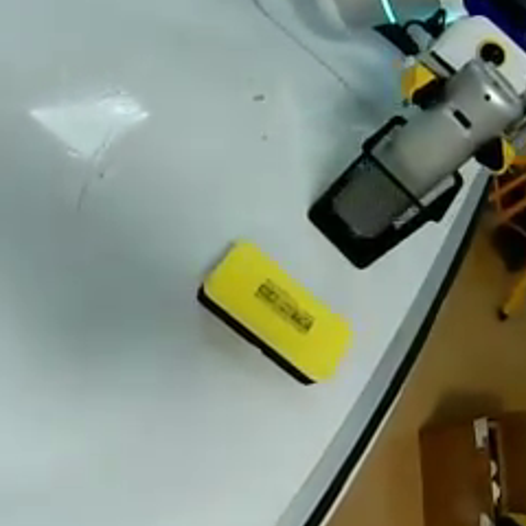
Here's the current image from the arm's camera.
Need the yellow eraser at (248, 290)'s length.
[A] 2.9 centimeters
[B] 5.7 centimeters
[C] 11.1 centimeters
[C]
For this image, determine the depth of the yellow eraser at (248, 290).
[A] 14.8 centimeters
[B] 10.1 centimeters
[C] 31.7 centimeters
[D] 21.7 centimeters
[C]
